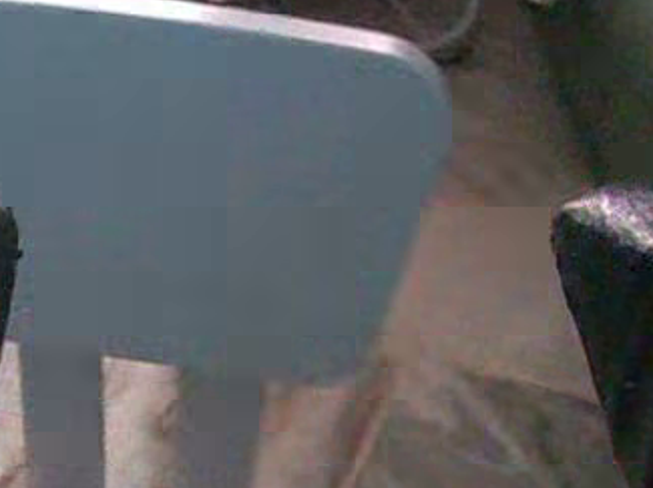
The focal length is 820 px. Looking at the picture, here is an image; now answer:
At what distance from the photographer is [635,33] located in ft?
3.402

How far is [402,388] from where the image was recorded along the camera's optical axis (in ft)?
3.349

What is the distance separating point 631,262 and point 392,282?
0.298 metres

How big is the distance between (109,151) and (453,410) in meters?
0.737

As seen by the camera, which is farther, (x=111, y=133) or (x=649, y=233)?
(x=111, y=133)

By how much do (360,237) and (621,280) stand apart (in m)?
0.282

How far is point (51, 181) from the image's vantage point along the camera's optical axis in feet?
1.197

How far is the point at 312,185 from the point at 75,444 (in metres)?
0.234

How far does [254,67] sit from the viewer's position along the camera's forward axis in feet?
1.076

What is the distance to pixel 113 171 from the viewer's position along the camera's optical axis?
1.180ft

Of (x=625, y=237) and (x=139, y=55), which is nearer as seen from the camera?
(x=625, y=237)

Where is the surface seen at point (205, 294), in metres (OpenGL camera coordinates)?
(-0.059, -0.024, -0.399)

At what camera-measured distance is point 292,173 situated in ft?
1.166

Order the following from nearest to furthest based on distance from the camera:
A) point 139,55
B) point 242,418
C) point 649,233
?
point 649,233, point 139,55, point 242,418

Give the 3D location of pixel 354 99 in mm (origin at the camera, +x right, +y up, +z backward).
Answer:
(11, 59, -334)

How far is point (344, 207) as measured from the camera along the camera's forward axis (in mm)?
364

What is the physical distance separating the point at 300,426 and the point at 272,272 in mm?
616

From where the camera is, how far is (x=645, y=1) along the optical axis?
102.2 centimetres

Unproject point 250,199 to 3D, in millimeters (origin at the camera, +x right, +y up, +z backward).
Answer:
(-35, 20, -364)

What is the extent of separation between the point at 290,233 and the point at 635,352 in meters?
0.289

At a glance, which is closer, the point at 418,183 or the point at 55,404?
the point at 418,183

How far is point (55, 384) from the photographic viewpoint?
0.453m

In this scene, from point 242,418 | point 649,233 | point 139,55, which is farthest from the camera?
point 242,418
